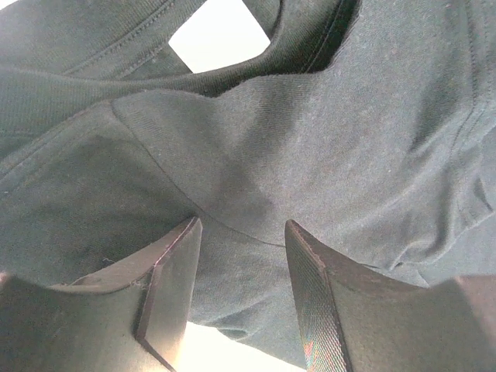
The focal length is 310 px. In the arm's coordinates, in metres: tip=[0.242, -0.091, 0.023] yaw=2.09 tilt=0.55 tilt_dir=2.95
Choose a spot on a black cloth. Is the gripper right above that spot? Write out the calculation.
Black cloth: pixel (352, 139)
Where the gripper would land: (233, 217)
Gap right in the image ≈ 0.069 m
Gap up in the image ≈ 0.034 m
Image right, in the arm's axes = (cos(yaw), sin(yaw)) = (cos(2.09), sin(2.09)) = (-0.496, 0.868)
Image up, in the arm's axes = (-sin(yaw), cos(yaw)) = (-0.868, -0.496)
Move = gap right * image right + gap up * image up = 0.069 * (-0.496, 0.868) + 0.034 * (-0.868, -0.496) = (-0.064, 0.043) m
New position = tip + move = (0.242, -0.091) + (-0.064, 0.043) = (0.178, -0.048) m
Length of the move = sqrt((-0.064)^2 + 0.043^2) = 0.077 m
Lined up (within 0.02 m)? 0.077 >= 0.02, so no
